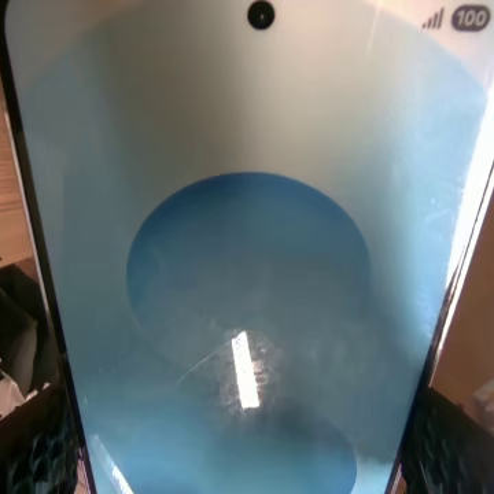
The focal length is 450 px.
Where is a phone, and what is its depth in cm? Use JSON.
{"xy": [261, 139], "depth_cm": 6.5}
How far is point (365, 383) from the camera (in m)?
0.09
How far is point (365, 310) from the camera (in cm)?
7.8
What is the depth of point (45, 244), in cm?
7.3
